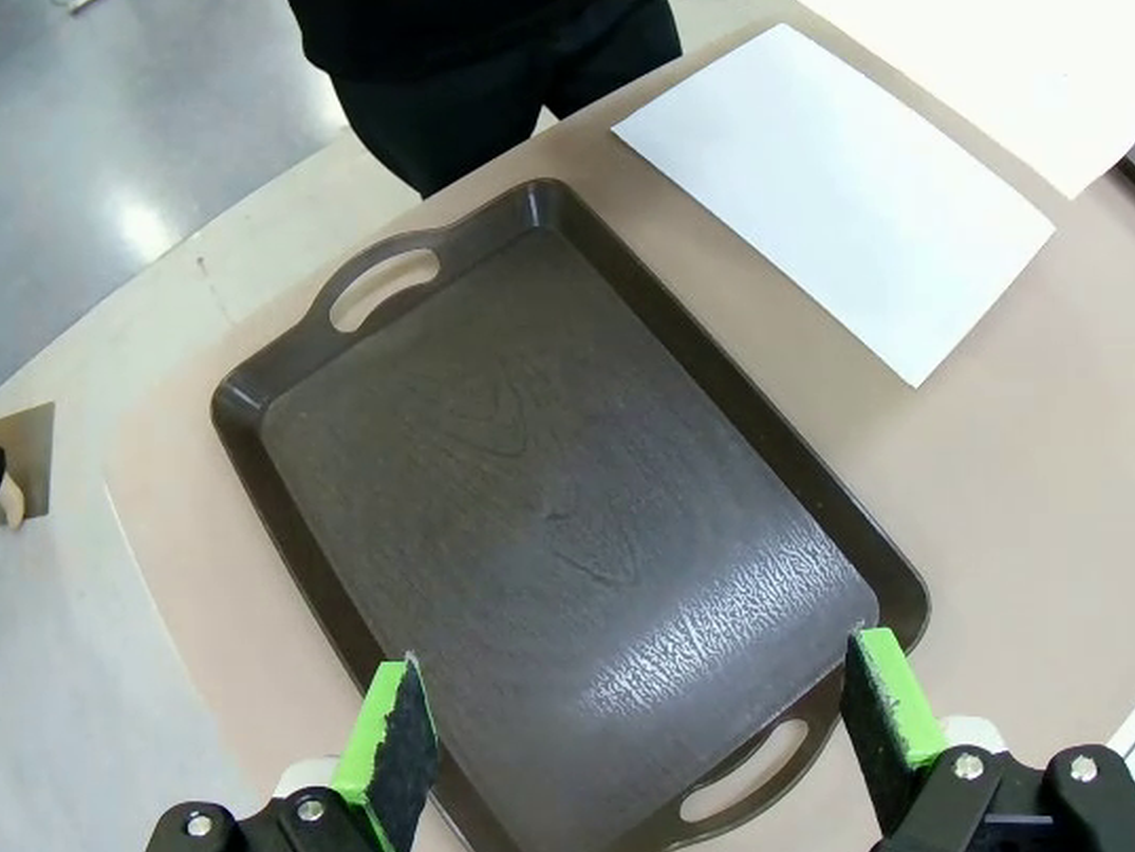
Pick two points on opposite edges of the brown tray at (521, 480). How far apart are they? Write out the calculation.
Physical size ≈ 29.0 cm
Edge pixels: (359, 683), (753, 387)
Size in pixels = √((753 − 359)² + (683 − 387)²) = 493 px
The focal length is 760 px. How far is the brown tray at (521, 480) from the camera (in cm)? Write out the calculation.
Depth = focal length × physical size / size in pixels = 760 × 29.0 / 493 = 44.7 cm
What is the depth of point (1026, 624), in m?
0.412
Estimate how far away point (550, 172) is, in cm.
55.4
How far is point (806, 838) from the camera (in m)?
0.376
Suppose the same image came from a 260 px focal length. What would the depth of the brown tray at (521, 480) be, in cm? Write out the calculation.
Depth = focal length × physical size / size in pixels = 260 × 29.0 / 493 = 15.3 cm
